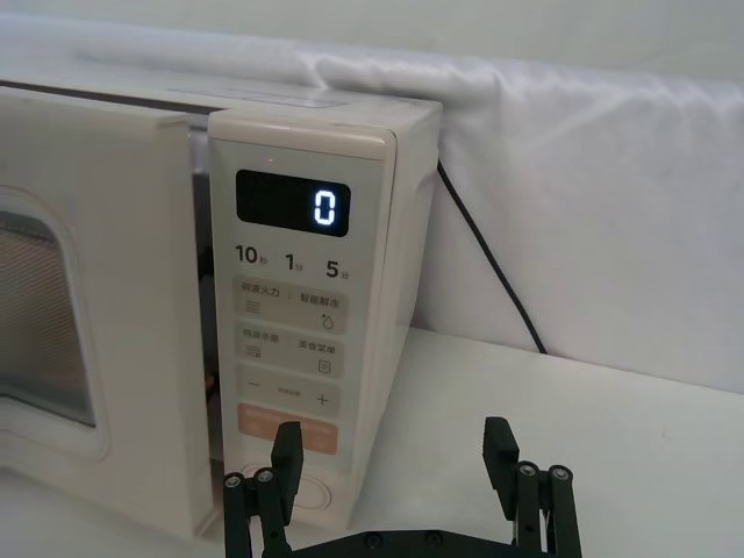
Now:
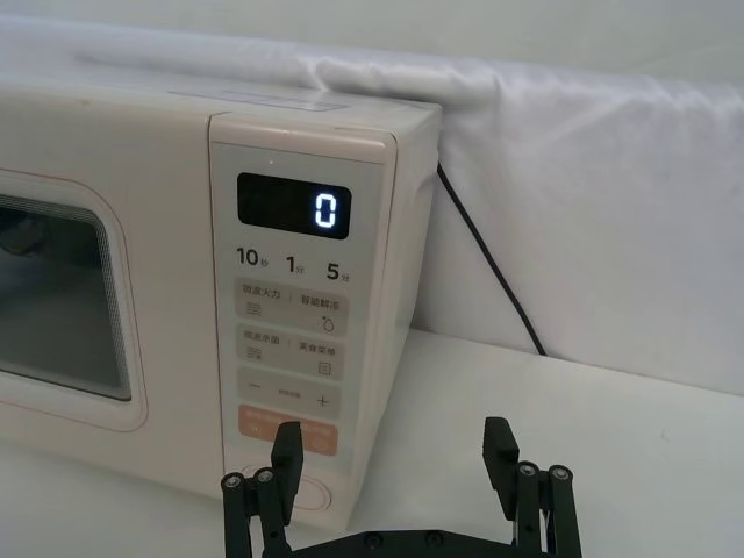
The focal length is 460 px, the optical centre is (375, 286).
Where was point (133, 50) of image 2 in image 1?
[132, 48]
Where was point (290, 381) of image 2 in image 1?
[289, 380]
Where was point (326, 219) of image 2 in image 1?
[325, 216]
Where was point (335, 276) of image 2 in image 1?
[334, 273]
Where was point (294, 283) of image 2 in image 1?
[293, 280]
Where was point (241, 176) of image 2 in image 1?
[239, 173]
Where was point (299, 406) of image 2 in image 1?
[298, 404]
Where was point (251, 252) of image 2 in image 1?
[250, 250]
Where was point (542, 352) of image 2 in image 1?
[542, 351]
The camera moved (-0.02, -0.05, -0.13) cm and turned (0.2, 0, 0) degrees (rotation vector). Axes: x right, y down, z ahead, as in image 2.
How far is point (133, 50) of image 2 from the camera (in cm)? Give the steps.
Same point in image 1: (132, 48)
Lens distortion: small
Without the rotation = (132, 48) rotated by (-0.2, 0, 0) degrees = (132, 50)
Disparity in x = 132 - 133 = -1 px, too small to triangulate
Estimated depth ≈ 49.6 cm
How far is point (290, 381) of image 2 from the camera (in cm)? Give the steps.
Same point in image 1: (289, 380)
Lens distortion: small
Without the rotation = (289, 380) rotated by (-0.2, 0, 0) degrees = (289, 382)
Disparity in x = 289 - 290 = -1 px, too small to triangulate
Estimated depth ≈ 24.3 cm
